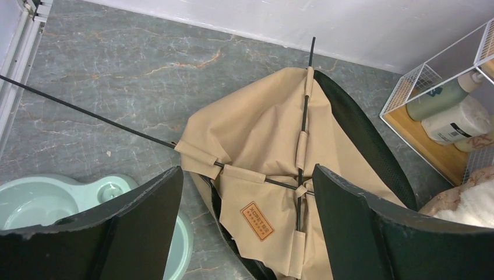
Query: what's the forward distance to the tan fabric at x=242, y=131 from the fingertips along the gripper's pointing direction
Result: 251 mm
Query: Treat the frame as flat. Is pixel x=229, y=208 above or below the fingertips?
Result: below
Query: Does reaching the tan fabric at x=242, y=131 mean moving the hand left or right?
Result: left
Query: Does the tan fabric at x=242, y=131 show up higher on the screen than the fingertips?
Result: yes
